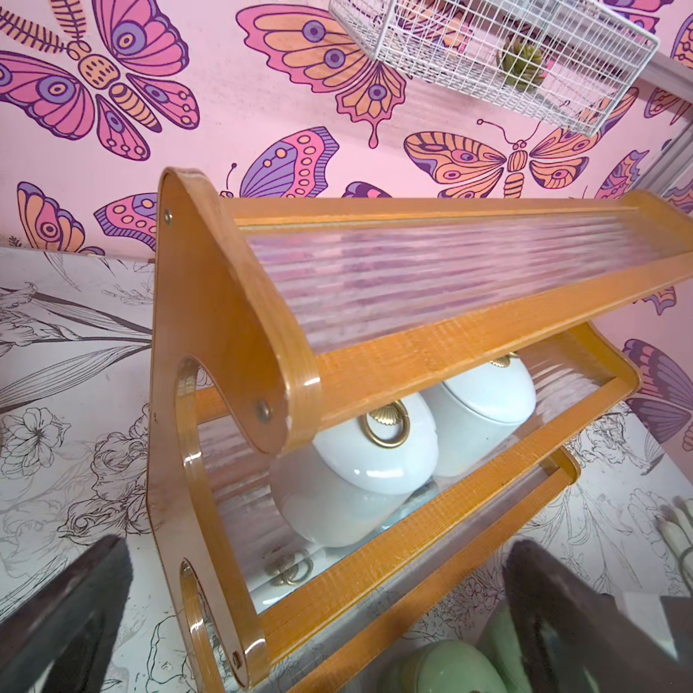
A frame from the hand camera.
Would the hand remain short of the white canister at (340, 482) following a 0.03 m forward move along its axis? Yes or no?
Yes
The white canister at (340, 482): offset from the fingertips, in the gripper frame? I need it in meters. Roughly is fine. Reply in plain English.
The gripper should go 0.01 m to the right, 0.04 m down and 0.07 m forward.
